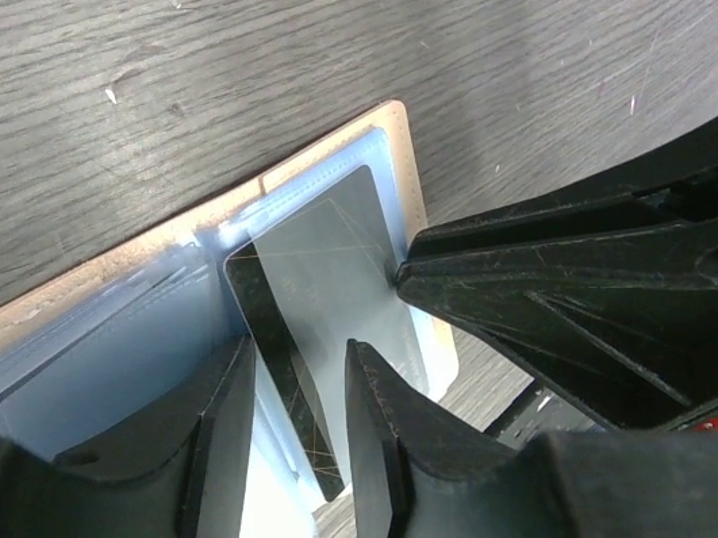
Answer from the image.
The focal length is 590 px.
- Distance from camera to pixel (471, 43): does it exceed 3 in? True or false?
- true
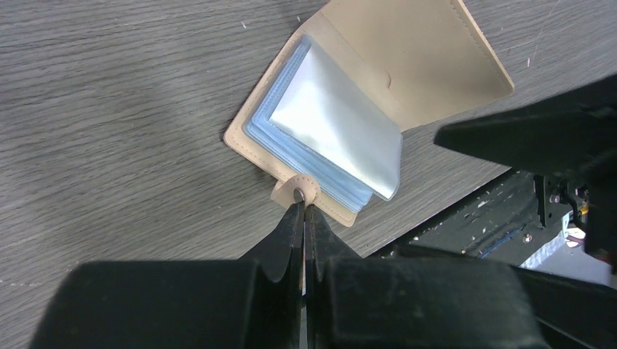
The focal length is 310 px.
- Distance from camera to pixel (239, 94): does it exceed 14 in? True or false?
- false
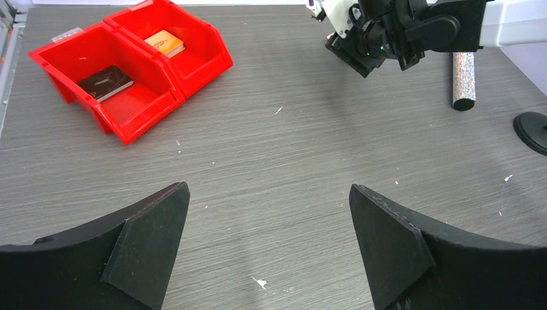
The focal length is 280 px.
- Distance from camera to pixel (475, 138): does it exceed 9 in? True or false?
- true
